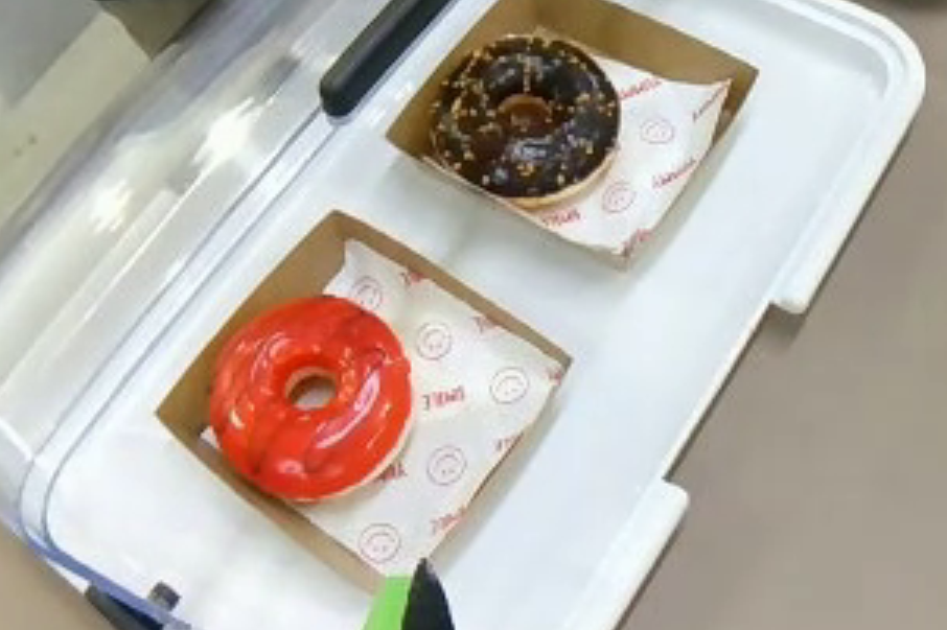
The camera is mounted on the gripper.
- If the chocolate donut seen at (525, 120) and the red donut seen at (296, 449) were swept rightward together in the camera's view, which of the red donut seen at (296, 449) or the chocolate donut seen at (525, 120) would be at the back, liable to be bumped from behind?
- the red donut
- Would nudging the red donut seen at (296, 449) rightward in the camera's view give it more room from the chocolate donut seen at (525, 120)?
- no
